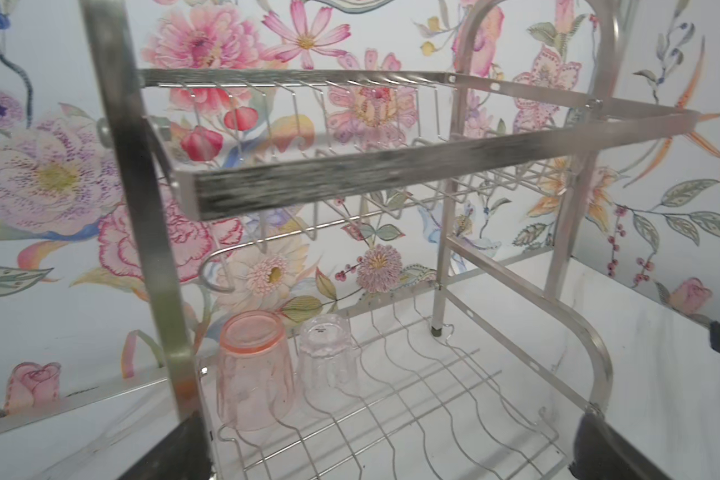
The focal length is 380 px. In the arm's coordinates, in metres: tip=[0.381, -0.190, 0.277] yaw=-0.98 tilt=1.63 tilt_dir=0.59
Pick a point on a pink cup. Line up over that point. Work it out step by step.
Pink cup: at (258, 369)
Spot straight below the gripper: below the image
Offset right in the image ~ -0.104 m
Offset up in the image ~ 0.193 m
Image right, in the arm's axes = (cos(yaw), sin(yaw)) = (cos(-0.98), sin(-0.98)) = (0.557, -0.830)
Image up, in the arm's axes = (-sin(yaw), cos(yaw)) = (0.830, 0.557)
Move = offset right * image right + offset up * image up = -0.104 * (0.557, -0.830) + 0.193 * (0.830, 0.557) = (0.102, 0.194) m
New position = tip + move = (0.381, -0.190) + (0.102, 0.194) = (0.483, 0.004) m
Distance to move = sqrt(0.102**2 + 0.194**2) = 0.219 m
Lined up before the move (within 0.02 m)? 0.219 >= 0.02, so no
